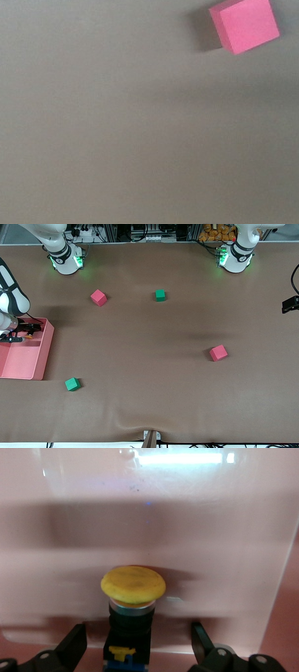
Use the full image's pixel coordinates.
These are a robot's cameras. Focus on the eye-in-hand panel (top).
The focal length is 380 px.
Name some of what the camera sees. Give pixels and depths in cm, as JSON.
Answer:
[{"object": "red cube", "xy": [245, 24], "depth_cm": 47.6}]

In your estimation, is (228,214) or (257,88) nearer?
(257,88)

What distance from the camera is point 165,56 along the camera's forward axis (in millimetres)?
544

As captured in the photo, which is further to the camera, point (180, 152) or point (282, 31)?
point (180, 152)

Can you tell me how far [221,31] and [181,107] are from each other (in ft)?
0.416

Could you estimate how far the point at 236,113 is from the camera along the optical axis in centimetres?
57.8

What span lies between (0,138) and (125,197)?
21.8cm

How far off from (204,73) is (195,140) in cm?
10.4

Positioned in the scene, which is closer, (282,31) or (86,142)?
(282,31)

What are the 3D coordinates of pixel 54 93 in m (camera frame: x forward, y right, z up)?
(0.552, -0.139, 0.028)

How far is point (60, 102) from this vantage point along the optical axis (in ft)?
1.829

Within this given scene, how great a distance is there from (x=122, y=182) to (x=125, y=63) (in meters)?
0.189

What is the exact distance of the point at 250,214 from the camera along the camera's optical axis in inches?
25.03

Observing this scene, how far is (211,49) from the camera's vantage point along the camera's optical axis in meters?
0.545

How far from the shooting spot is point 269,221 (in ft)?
2.105

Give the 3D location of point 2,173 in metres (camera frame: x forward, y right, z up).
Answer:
(0.590, -0.233, -0.097)

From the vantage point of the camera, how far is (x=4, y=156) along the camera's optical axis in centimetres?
58.1

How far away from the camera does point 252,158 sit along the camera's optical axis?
1.980 feet
